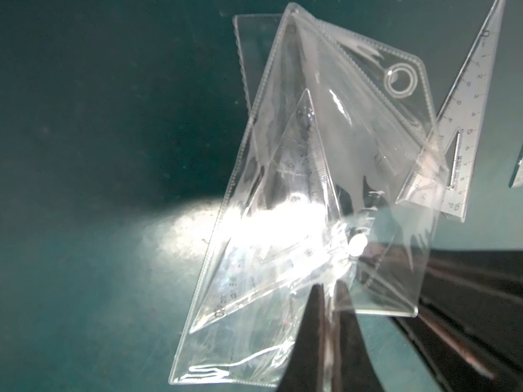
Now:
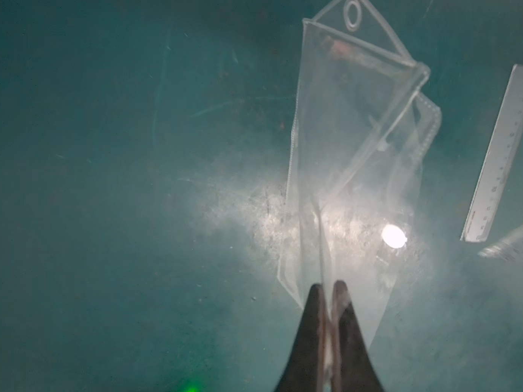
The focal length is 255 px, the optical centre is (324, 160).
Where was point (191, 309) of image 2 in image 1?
out of view
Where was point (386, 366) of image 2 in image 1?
out of view
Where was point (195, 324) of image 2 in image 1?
out of view
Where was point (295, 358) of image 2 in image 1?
on the gripper
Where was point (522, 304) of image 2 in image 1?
hidden
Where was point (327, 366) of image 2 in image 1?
on the gripper
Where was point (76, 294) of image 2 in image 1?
out of view
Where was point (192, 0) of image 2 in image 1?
out of view
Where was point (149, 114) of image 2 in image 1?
out of view
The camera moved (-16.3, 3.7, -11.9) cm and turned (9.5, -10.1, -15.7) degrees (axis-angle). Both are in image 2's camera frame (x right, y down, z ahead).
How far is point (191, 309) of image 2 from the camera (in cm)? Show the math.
Same point in image 1: out of view, so can't triangulate
Depth by eye ≈ 22.8 cm
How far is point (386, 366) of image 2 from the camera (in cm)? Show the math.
Same point in image 1: out of view, so can't triangulate
Depth by eye ≈ 28.6 cm
